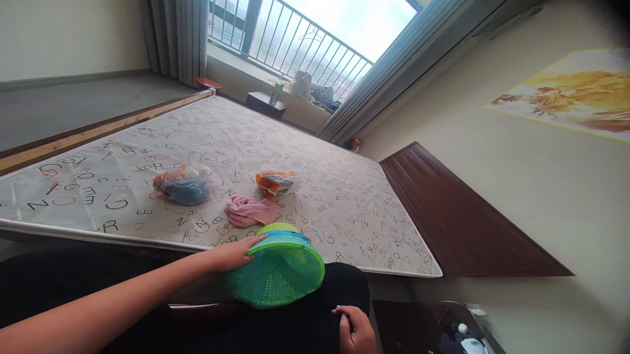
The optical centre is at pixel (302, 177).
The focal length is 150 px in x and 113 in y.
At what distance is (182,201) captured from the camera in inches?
22.98

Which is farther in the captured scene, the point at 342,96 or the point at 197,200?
the point at 342,96

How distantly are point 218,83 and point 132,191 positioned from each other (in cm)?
182.6

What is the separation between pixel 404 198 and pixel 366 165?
59.3cm

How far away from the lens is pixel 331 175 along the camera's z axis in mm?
1278

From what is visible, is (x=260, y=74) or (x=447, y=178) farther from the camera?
(x=260, y=74)

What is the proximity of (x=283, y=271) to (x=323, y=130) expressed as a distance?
2276mm

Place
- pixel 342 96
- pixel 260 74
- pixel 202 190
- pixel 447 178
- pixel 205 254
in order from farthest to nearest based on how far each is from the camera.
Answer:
pixel 342 96
pixel 260 74
pixel 447 178
pixel 202 190
pixel 205 254

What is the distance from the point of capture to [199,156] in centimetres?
63.1

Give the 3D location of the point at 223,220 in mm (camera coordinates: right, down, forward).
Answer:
(-330, 237, 641)

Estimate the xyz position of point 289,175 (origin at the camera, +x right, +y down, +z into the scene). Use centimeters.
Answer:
(-7.0, -1.7, 83.6)

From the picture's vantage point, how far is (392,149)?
6.931 feet

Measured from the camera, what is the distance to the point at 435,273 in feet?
3.207

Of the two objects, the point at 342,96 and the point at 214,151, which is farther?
the point at 342,96

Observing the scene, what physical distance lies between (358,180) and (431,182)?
0.618 m

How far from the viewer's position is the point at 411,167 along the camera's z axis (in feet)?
5.173

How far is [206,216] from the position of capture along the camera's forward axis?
62.3 centimetres

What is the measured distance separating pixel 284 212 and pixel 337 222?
1.140 feet

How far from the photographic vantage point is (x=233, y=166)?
34.37 inches

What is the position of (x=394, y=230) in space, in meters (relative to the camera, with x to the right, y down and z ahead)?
(0.678, 0.517, 1.126)

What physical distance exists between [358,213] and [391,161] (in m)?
1.205

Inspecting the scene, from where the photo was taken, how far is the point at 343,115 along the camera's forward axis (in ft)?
7.030

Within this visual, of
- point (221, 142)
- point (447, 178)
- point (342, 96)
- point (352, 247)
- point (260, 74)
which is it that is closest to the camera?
point (352, 247)
